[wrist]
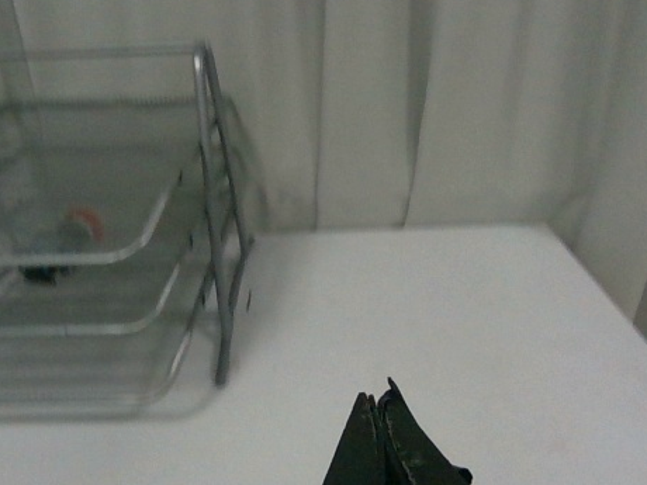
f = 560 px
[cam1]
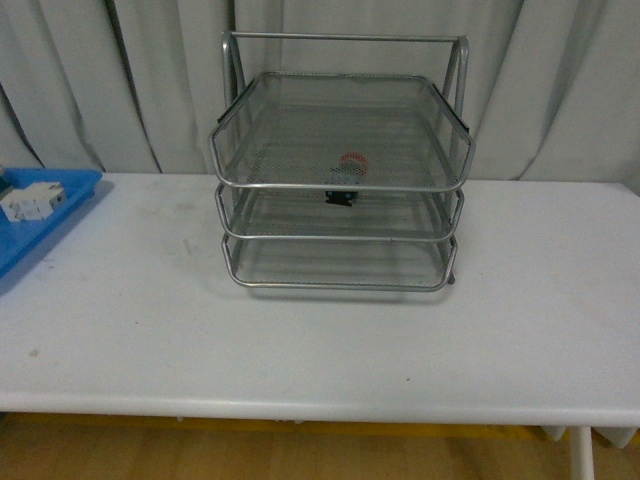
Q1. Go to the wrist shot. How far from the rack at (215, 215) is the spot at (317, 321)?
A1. About 15.6 centimetres.

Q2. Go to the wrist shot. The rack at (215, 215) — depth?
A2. About 49.4 centimetres.

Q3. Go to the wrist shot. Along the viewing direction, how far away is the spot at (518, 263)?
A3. About 66.1 centimetres.

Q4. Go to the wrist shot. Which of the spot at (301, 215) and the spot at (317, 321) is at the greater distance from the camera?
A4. The spot at (301, 215).

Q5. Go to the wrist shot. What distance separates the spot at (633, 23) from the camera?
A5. About 62.1 centimetres.

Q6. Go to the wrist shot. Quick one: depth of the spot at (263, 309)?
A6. About 58.8 centimetres.

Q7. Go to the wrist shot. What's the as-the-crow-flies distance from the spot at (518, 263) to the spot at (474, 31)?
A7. About 26.3 centimetres.

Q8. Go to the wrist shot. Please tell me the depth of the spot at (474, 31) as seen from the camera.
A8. About 61.7 centimetres.

